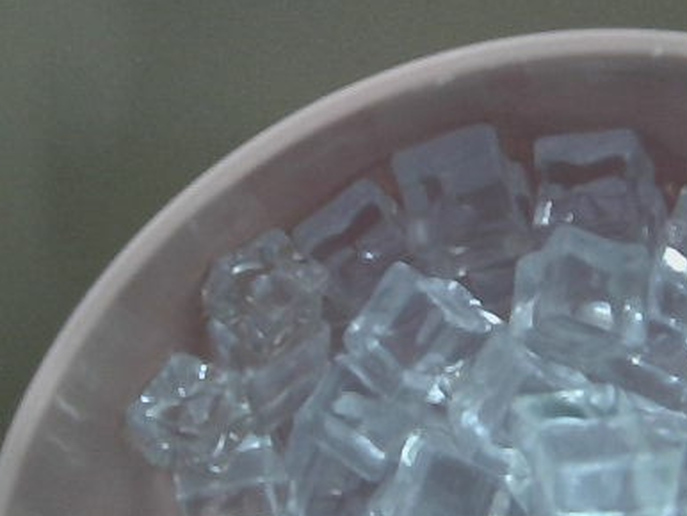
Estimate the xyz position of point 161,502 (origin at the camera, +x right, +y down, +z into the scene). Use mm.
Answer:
(-39, 52, 181)

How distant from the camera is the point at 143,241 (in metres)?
0.121

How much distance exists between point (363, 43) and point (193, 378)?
0.096m

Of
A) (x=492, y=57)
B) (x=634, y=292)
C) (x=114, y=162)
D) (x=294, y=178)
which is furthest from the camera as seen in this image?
(x=114, y=162)

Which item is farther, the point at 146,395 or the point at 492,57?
the point at 146,395

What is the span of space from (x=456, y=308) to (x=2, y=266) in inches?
4.84

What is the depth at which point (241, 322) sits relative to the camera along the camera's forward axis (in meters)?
0.174

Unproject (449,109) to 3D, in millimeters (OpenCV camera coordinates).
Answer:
(19, -26, 143)

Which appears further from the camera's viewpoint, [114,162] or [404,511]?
[114,162]

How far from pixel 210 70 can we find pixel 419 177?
0.237 feet

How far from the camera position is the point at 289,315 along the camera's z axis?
175 millimetres

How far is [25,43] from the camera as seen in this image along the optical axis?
210 millimetres

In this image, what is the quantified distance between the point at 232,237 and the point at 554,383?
0.071m

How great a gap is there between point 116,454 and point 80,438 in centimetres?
2.3

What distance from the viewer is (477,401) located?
169 mm

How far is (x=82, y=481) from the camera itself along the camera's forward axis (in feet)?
0.506

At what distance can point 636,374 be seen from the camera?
0.170 metres

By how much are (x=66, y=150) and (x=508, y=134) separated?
4.56 inches

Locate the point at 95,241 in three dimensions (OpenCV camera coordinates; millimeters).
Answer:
(-65, -5, 219)

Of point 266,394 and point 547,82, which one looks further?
point 266,394

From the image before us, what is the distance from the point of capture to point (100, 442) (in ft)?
0.520

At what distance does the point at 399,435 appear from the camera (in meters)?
0.174

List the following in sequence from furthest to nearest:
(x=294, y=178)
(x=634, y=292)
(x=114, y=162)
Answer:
(x=114, y=162) → (x=634, y=292) → (x=294, y=178)
